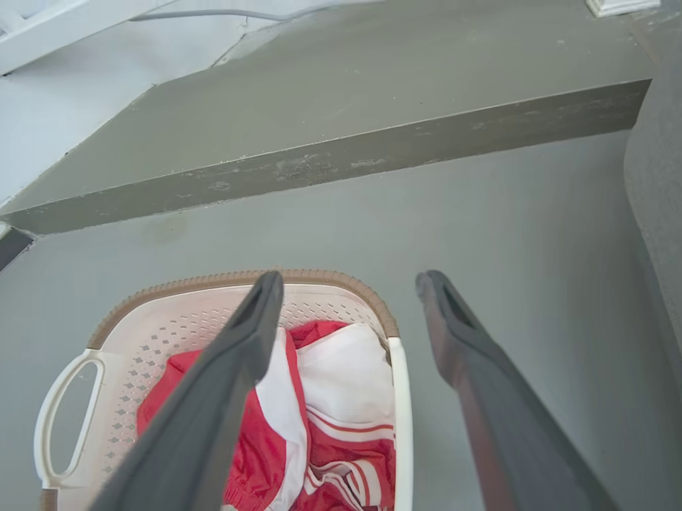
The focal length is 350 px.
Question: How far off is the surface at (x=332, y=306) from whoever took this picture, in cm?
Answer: about 31.3 cm

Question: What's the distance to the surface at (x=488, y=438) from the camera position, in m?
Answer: about 0.065 m

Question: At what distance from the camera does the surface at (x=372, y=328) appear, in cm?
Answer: about 32.1 cm

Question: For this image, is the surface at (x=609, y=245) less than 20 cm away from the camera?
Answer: no

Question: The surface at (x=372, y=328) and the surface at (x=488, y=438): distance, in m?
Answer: about 0.258 m

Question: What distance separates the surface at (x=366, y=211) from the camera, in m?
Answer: about 0.461 m

